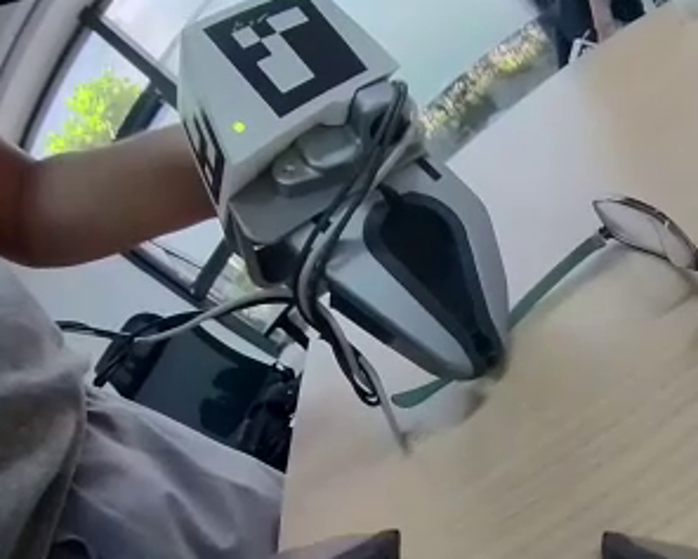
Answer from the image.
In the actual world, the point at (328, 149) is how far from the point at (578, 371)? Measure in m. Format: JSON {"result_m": 0.149}
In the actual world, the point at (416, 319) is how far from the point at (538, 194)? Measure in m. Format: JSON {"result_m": 0.170}
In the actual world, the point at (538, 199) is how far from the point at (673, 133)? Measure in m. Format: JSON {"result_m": 0.109}
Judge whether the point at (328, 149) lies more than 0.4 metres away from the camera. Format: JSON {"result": false}
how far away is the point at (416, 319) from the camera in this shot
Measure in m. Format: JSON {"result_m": 0.163}
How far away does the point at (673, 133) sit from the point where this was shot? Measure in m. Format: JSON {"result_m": 0.170}
